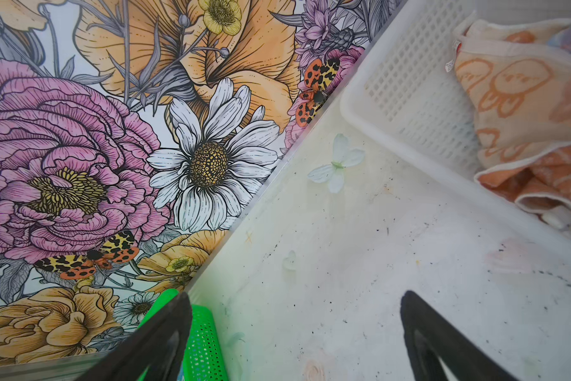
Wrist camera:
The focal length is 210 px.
A hand reaching in from which edge of the photo is more likely to knock the cloth near column 538, row 91, right or left?

Right.

If a printed copy of the photo were rotated by 180 degrees once, where would the cloth near column 538, row 91 be, right or left?

Left.

